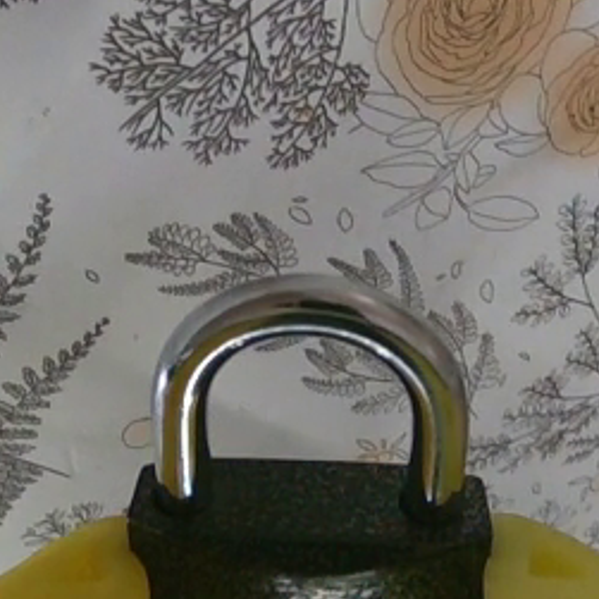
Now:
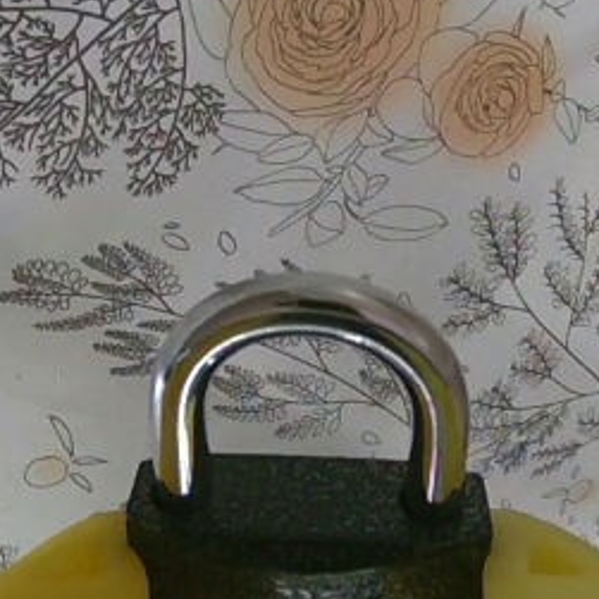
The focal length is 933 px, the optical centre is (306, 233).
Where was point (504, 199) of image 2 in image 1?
[591, 197]
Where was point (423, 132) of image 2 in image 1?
[534, 127]
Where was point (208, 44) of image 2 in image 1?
[365, 25]
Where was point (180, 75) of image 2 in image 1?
[334, 53]
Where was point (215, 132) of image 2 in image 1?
[355, 111]
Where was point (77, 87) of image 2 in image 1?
[241, 56]
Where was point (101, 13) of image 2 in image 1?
out of view
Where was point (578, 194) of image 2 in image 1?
out of view
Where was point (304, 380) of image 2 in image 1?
hidden
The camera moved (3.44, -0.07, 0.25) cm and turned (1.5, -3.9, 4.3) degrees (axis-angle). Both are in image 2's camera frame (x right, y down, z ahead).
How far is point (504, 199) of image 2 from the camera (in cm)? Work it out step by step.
Same point in image 1: (591, 197)
Lens distortion: small
Corrected for the turn = (591, 197) rotated by (-1.5, 3.9, -4.3) degrees = (659, 197)
Shift in x = 659 - 504 = 155 px
Pixels from centre = 659 - 306 = 353 px
Depth = (focal length * move right - pixels from centre * move ahead) / shift = (933 * 3.44 - 353 * 0.25) / 155 = (3209.52 - 88.25) / 155 = 3121.27 / 155 = 20.1 cm
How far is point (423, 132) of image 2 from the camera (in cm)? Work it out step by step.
Same point in image 1: (534, 127)
Lens distortion: small
Corrected for the turn = (534, 127) rotated by (-1.5, 3.9, -4.3) degrees = (594, 130)
Shift in x = 594 - 423 = 171 px
Pixels from centre = 594 - 306 = 288 px
Depth = (focal length * move right - pixels from centre * move ahead) / shift = (933 * 3.44 - 288 * 0.25) / 171 = (3209.52 - 72) / 171 = 3137.52 / 171 = 18.3 cm
